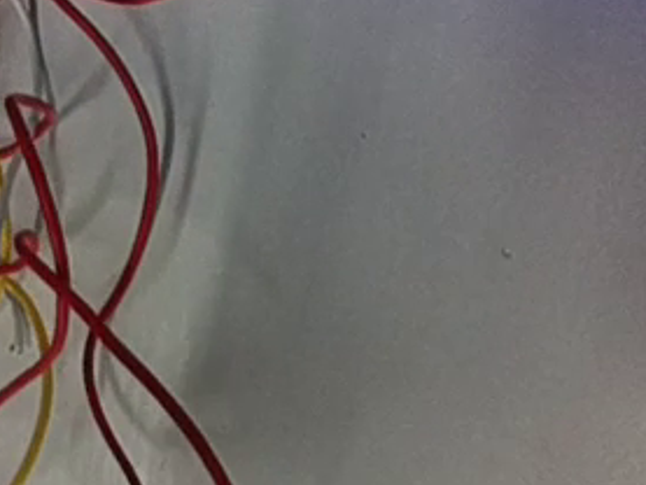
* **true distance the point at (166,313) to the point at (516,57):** 73 millimetres
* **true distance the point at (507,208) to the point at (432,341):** 24 millimetres
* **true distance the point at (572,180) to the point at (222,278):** 60 millimetres
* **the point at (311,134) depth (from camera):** 131 millimetres
